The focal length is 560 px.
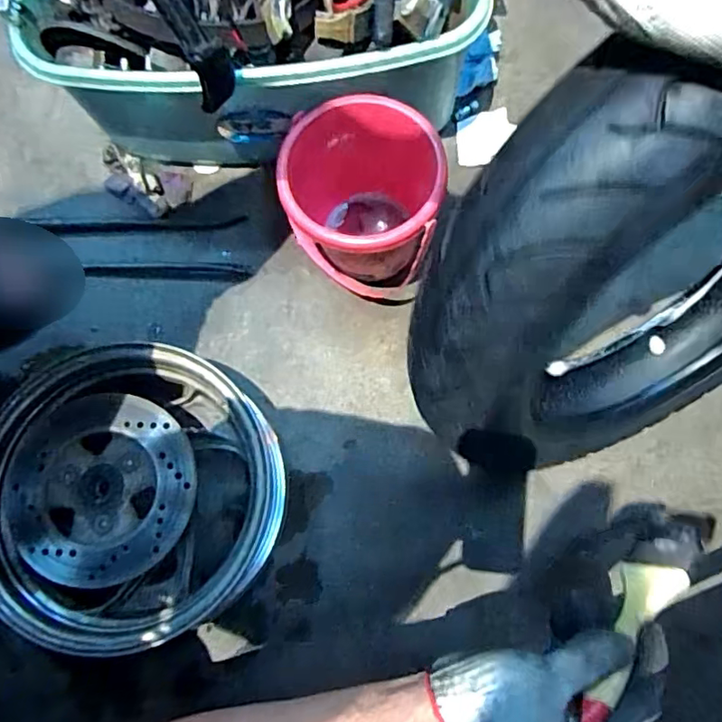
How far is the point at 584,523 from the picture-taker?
1.751 feet

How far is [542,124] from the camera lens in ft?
0.831

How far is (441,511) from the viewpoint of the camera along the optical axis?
21.79 inches

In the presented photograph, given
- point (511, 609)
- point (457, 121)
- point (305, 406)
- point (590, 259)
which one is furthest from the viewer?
point (457, 121)

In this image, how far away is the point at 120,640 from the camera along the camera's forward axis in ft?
1.549

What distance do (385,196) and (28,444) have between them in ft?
1.409

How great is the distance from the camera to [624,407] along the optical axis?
47.2 cm

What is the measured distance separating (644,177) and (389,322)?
1.286ft

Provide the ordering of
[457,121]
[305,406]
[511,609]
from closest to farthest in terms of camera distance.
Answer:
1. [511,609]
2. [305,406]
3. [457,121]

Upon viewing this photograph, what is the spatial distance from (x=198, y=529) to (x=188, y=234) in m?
0.331

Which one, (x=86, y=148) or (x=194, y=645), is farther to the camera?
(x=86, y=148)

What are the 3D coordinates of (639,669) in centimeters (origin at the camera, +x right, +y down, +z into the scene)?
(16.6, 18.4, 30.8)

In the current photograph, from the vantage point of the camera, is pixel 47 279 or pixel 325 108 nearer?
pixel 325 108

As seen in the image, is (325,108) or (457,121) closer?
(325,108)

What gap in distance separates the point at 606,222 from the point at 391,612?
0.429 meters

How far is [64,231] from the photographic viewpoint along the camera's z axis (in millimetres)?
673

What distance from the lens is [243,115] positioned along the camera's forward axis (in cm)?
57.8

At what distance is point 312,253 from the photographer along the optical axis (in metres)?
0.623

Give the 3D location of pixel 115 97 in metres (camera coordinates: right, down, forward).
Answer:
(-0.221, -0.238, 0.548)

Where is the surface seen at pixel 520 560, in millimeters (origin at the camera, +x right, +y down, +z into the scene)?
(158, 199, 529)

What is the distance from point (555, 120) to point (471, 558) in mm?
418

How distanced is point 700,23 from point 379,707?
36.9cm

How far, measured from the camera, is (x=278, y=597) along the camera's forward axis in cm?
53.9
